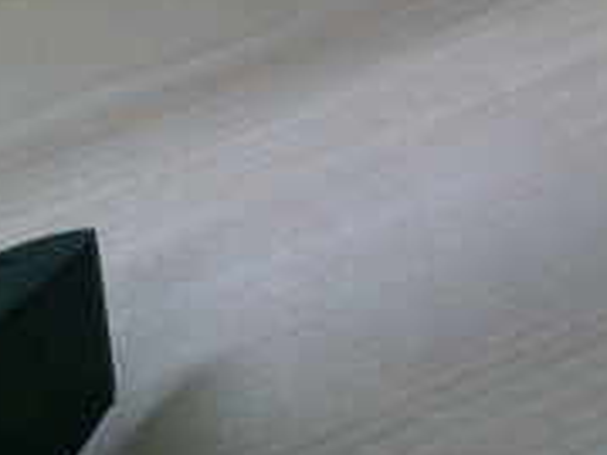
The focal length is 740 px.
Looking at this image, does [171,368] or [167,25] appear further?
[167,25]

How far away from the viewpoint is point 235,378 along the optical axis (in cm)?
15.0

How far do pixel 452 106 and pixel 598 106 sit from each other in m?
0.03

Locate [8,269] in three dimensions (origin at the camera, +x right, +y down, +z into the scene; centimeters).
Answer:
(-3.5, 0.5, 9.3)

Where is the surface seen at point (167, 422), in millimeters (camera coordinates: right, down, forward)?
(-26, 38, 148)

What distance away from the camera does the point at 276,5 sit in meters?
0.20

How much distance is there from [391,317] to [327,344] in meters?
0.01

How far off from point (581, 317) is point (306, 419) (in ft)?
0.19

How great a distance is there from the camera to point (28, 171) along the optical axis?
0.603 ft

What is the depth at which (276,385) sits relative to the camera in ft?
0.48

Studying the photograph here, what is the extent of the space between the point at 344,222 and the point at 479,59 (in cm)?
5.4

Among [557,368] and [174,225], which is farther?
[174,225]

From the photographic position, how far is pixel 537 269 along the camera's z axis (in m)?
0.15

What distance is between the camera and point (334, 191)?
165 millimetres

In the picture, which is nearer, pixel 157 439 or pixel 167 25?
pixel 157 439

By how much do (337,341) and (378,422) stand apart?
0.060ft

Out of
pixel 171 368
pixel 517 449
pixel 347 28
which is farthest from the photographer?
pixel 347 28

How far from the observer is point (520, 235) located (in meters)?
0.15

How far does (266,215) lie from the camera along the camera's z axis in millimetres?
166

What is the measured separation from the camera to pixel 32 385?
0.09 meters

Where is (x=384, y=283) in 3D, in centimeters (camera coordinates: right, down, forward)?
(1.7, 1.2, 15.3)

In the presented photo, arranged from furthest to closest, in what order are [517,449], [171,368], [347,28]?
[347,28], [171,368], [517,449]

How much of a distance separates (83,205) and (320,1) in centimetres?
7.9
